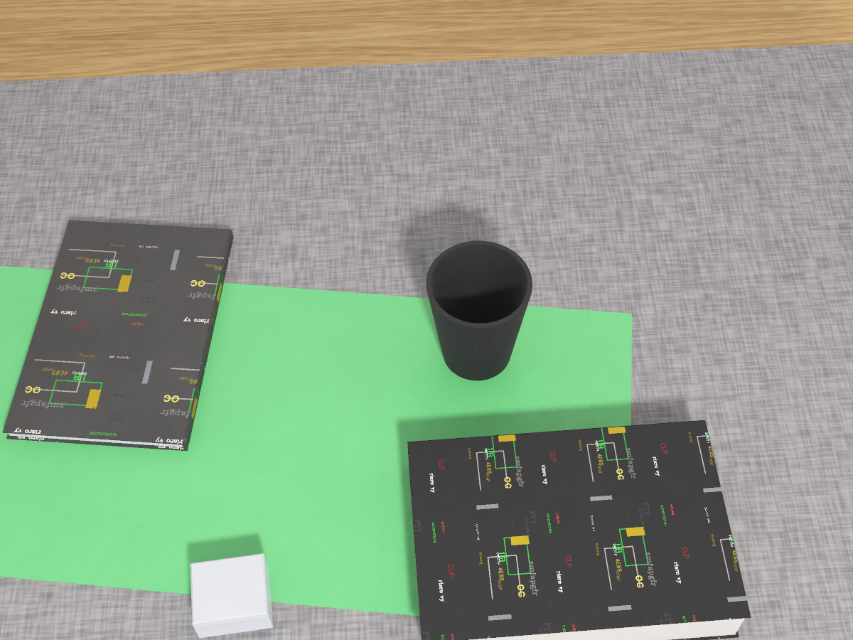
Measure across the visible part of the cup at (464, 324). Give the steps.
Real size ≈ 9.0 cm
Edges: (450, 370), (492, 242)
Apparent size = √((492 - 450)² + (370 - 242)²) = 135 px
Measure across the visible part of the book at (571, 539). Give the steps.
Real size ≈ 18.2 cm
Edges: (415, 551), (730, 528)
Apparent size = √((730 - 415)² + (551 - 528)²) = 316 px
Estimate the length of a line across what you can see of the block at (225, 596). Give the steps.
Real size ≈ 4.4 cm
Edges: (191, 601), (269, 590)
Apparent size = √((269 - 191)² + (601 - 590)²) = 79 px
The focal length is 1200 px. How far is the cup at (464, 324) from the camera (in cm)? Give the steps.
Depth = focal length · real size / apparent size = 1200 · 9.0 / 135 = 80.0 cm
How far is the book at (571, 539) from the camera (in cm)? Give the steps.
Depth = focal length · real size / apparent size = 1200 · 18.2 / 316 = 69.1 cm
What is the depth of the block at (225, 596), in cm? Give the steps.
Depth = focal length · real size / apparent size = 1200 · 4.4 / 79 = 66.8 cm
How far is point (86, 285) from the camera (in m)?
0.82
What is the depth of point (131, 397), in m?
0.77
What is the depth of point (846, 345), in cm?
79.6
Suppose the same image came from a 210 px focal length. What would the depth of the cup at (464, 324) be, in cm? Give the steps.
Depth = focal length · real size / apparent size = 210 · 9.0 / 135 = 14.0 cm
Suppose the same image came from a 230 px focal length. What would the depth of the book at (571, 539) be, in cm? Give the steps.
Depth = focal length · real size / apparent size = 230 · 18.2 / 316 = 13.2 cm
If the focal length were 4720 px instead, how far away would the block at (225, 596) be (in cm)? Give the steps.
Depth = focal length · real size / apparent size = 4720 · 4.4 / 79 = 262.9 cm
